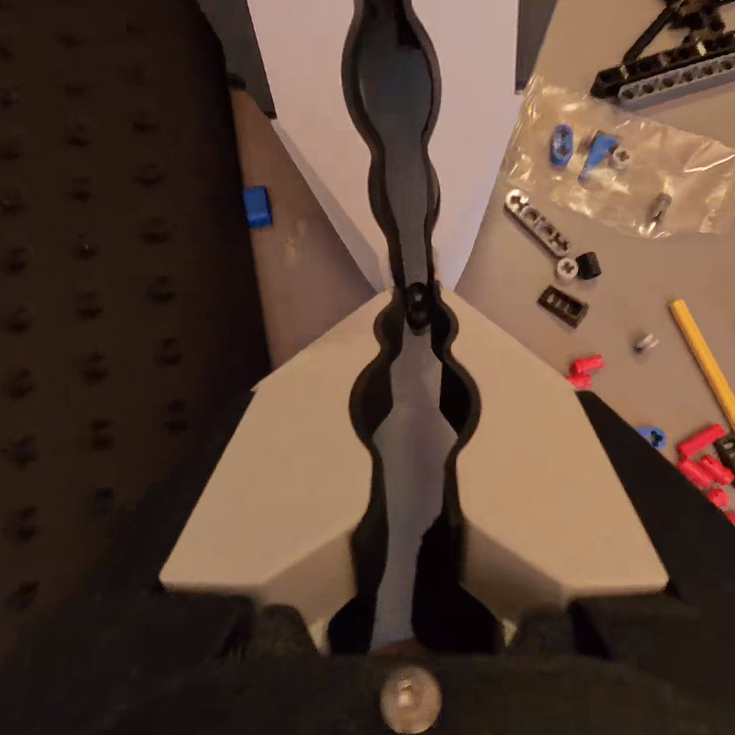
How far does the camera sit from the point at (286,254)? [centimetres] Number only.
19.5
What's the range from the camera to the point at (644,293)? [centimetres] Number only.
17.5
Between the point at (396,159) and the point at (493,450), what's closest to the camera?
point at (493,450)
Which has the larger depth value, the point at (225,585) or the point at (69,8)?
point at (69,8)
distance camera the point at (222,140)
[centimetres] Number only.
19.4
